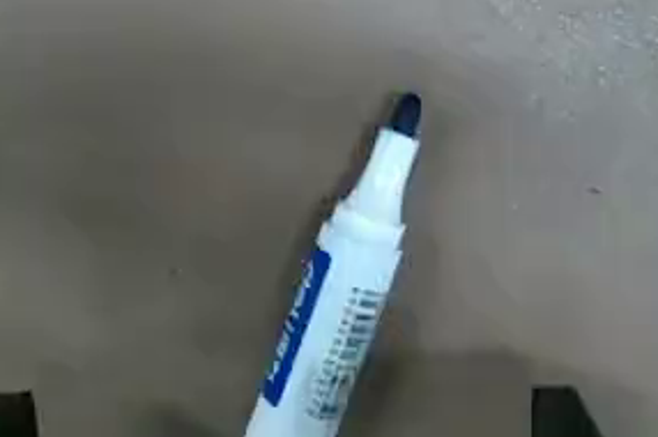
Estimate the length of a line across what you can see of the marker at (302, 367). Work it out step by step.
True span ~ 1.4 cm
Edge pixels: (275, 358), (353, 386)
Span in pixels = sqrt((353 - 275)**2 + (386 - 358)**2) = 83 px
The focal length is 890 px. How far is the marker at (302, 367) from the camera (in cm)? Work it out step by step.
Distance from the camera = focal length * true span / span in pixels = 890 * 1.4 / 83 = 15.0 cm
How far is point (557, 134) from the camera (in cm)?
16.0
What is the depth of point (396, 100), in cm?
16.1
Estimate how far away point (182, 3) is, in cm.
16.3
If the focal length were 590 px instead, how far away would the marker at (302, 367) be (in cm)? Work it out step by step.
Distance from the camera = focal length * true span / span in pixels = 590 * 1.4 / 83 = 10.0 cm
